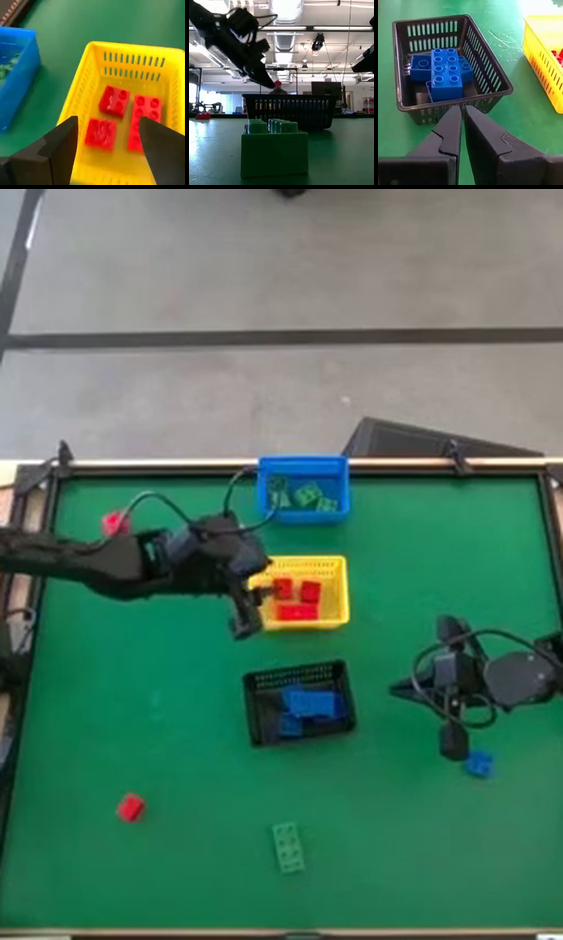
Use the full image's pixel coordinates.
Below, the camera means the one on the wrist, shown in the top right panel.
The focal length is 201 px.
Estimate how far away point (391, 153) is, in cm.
20.1
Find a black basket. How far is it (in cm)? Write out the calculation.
Position in the image: (400, 66)
Endpoints: (395, 74), (499, 64)
Apparent size = sqrt((499 - 395)^2 + (74 - 64)^2) = 104 px
True size ≈ 10.8 cm
Distance = focal length * true size / apparent size = 201 * 10.8 / 104 = 20.9 cm
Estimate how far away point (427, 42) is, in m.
0.29
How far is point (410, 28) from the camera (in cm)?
27.8
